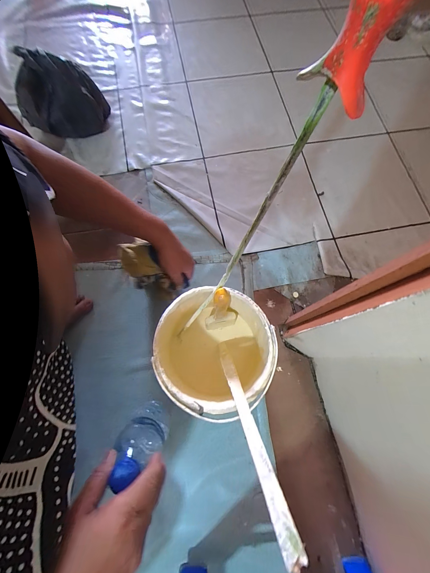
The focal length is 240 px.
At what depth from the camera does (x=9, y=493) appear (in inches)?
7.42

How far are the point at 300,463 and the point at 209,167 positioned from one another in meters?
0.728

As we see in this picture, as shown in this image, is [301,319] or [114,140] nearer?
[301,319]

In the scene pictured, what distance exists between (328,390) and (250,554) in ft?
1.069

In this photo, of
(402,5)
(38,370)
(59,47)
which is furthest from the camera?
(59,47)

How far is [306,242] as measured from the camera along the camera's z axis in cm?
60.6

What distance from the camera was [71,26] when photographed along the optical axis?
0.675 m

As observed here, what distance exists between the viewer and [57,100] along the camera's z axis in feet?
1.951

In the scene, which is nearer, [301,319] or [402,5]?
[402,5]

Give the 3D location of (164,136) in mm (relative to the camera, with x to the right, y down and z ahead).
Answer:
(-143, -429, 673)

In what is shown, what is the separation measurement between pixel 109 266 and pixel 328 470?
642mm

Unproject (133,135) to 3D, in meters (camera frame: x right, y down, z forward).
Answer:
(-0.231, -0.428, 0.668)

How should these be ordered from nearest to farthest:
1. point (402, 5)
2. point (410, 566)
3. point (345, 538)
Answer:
point (402, 5)
point (410, 566)
point (345, 538)

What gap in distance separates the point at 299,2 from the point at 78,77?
2.441ft

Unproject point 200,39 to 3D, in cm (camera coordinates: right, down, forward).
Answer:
(-4.6, -75.9, 72.7)

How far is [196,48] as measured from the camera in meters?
0.743

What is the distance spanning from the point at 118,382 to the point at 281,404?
13.68 inches

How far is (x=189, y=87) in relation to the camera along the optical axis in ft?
2.341

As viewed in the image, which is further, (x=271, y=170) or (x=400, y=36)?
(x=400, y=36)

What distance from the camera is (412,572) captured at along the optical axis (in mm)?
338

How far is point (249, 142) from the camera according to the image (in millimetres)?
680

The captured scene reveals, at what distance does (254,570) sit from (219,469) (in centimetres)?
16.3

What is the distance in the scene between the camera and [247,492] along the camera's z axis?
18.05 inches
